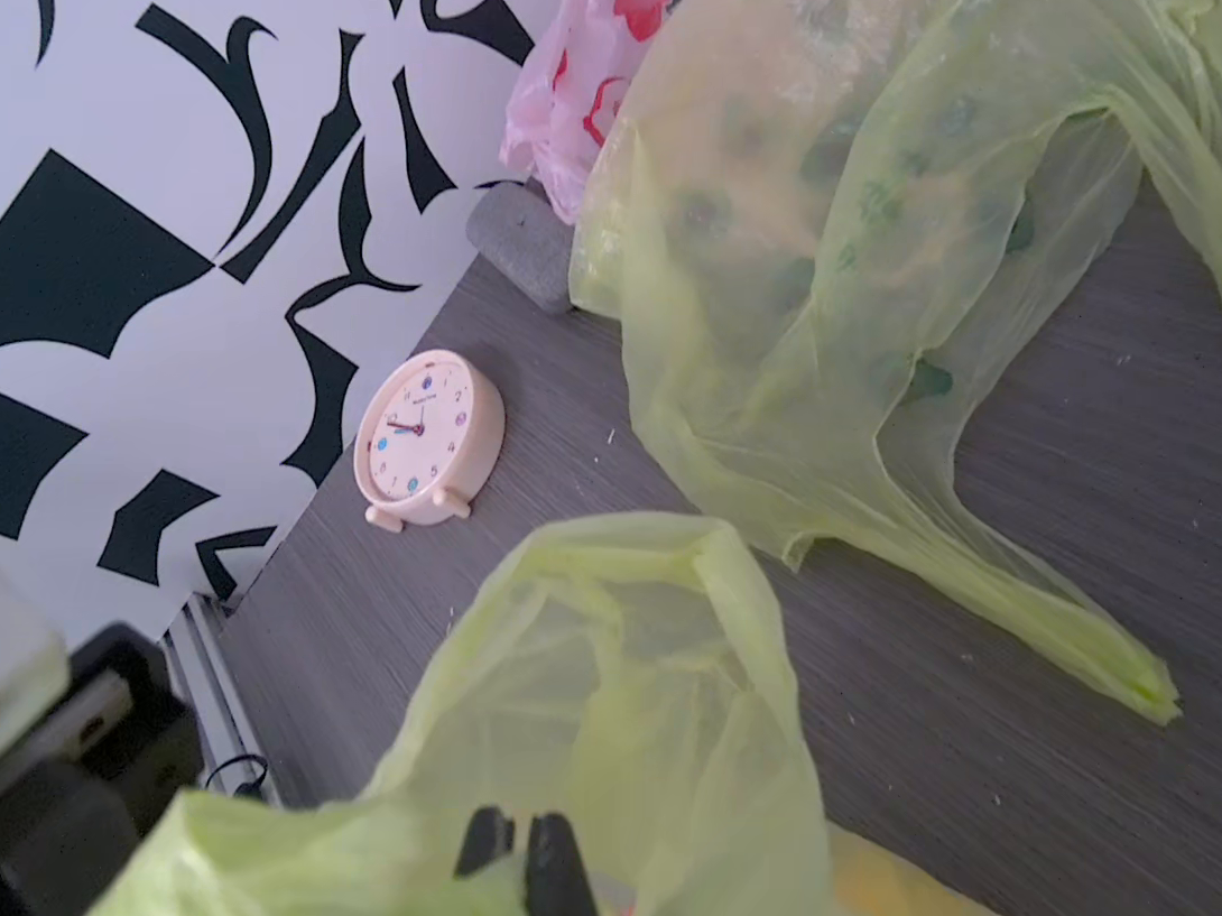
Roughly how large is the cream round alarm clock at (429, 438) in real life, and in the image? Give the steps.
Actual size ≈ 13.2 cm
Endpoints: (384, 528), (468, 362)
Size in the image = √((468 - 384)² + (528 - 362)²) = 186 px
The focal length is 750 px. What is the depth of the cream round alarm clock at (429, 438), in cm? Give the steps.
Depth = focal length × actual size / size in the image = 750 × 13.2 / 186 = 53.2 cm
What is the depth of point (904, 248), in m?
0.41
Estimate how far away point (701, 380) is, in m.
0.44
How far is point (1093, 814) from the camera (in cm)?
28.8
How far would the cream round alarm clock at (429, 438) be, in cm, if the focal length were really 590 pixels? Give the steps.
Depth = focal length × actual size / size in the image = 590 × 13.2 / 186 = 41.9 cm
